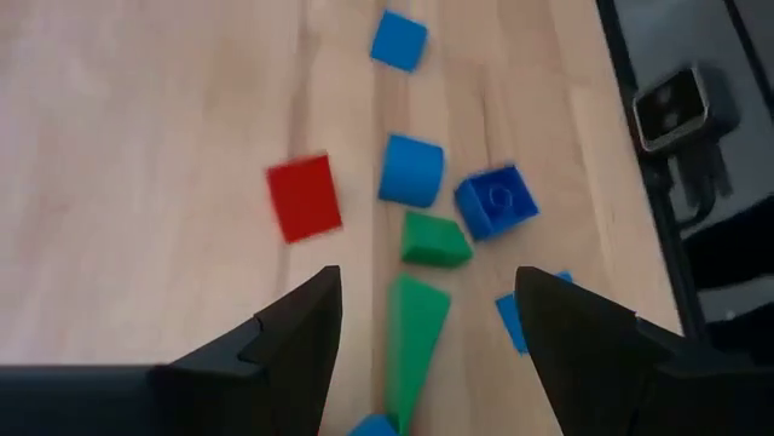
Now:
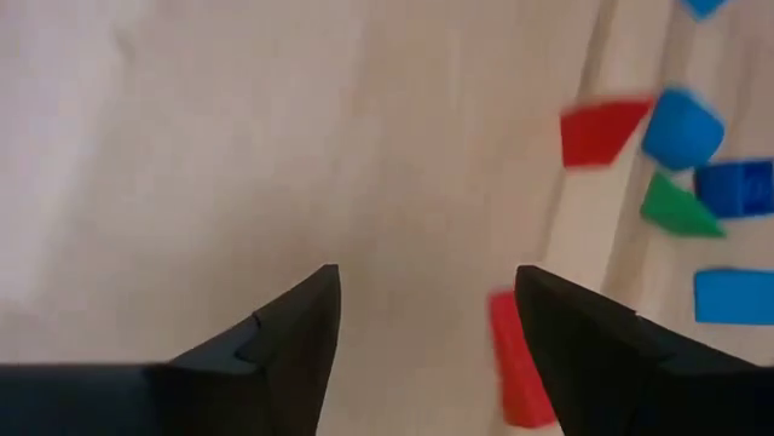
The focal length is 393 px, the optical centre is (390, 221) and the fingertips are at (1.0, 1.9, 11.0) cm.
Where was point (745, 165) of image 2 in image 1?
[473, 180]
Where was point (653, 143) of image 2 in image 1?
[389, 189]
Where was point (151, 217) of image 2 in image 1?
out of view
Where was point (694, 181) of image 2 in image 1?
[456, 206]
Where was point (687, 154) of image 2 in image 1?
[422, 190]
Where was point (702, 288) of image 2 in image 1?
[504, 317]
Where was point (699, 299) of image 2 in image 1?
[507, 330]
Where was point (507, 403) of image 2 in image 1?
out of view
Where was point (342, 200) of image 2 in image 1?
out of view
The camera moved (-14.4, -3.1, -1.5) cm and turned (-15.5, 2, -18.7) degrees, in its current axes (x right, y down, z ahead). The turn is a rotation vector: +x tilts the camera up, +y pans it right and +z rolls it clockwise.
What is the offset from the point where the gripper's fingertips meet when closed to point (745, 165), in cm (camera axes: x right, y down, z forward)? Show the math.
In image 1: (473, 180)
Lens distortion: small
With the camera's turn undone = (473, 180) rotated by (15.5, -2, 18.7) degrees = (490, 98)
Parallax in x = 490 - 745 = -255 px
Pixels from centre = 490 - 390 = 100 px
Depth = (focal length * move right - pixels from centre * move ahead) / parallax = (393 * (-14.4) - 100 * (-1.5)) / (-255) = (-5659.2 - (-150)) / (-255) = -5509.2 / (-255) = 21.6 cm
Right of the camera: about 19.8 cm
Down from the camera: about -3.1 cm
Offset = (right, down, depth) - fingertips = (19.8, -3.1, 21.6) - (1.0, 1.9, 11.0) = (18.8, -5.0, 10.6) cm
Between the fingers? no
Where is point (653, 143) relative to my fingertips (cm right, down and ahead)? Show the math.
In image 1: (389, 189)
Lens distortion: small
With the camera's turn undone = (389, 189) rotated by (15.5, -2, 18.7) degrees = (404, 78)
Parallax in x = 404 - 653 = -249 px
Pixels from centre = 404 - 390 = 14 px
Depth = (focal length * move right - pixels from centre * move ahead) / parallax = (393 * (-14.4) - 14 * (-1.5)) / (-249) = (-5659.2 - (-21)) / (-249) = -5638.2 / (-249) = 22.6 cm
Right of the camera: about 15.3 cm
Down from the camera: about -4.6 cm
Offset = (right, down, depth) - fingertips = (15.3, -4.6, 22.6) - (1.0, 1.9, 11.0) = (14.3, -6.5, 11.6) cm
Between the fingers? no
